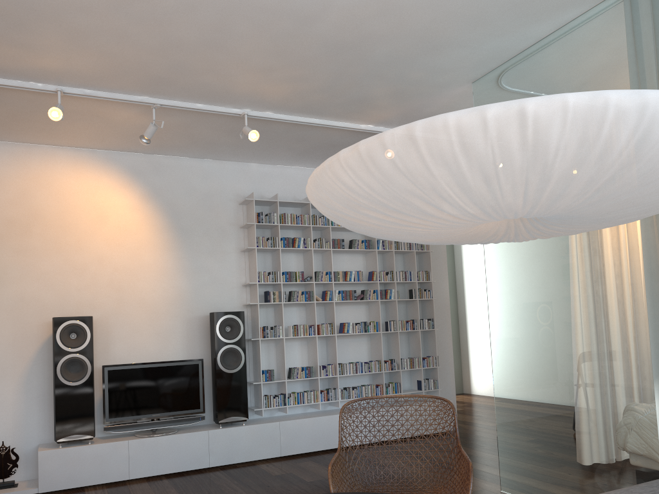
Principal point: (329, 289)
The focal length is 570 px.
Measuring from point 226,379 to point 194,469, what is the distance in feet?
2.54

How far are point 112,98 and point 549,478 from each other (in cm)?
371

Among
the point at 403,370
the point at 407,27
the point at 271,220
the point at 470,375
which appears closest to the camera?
the point at 407,27

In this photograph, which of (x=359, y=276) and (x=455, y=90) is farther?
(x=359, y=276)

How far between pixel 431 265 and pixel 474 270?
9.96 feet

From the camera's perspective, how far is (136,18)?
2.96 metres

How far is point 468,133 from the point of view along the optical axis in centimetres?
140

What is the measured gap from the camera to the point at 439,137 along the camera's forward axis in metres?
1.43

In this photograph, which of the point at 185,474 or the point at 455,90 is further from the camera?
the point at 185,474

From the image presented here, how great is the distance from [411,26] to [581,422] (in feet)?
7.89

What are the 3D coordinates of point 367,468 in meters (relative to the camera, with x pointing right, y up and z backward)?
(0.22, -1.03, -3.29)

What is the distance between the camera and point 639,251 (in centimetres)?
285

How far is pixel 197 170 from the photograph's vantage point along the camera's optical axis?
5.32 metres

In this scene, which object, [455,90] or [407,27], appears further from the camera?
[455,90]

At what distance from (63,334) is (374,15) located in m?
3.24

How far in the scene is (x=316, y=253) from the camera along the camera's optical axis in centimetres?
578

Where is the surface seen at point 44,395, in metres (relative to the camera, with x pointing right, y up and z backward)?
(-2.31, -0.86, -4.61)

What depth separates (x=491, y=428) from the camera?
601 cm

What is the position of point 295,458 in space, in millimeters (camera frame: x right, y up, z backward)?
(-299, -1500, -5043)

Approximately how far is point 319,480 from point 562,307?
2.19 m

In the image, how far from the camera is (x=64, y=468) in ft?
14.2

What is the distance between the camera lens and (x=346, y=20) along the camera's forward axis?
3.08 metres

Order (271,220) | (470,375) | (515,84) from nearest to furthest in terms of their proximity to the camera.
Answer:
1. (515,84)
2. (271,220)
3. (470,375)
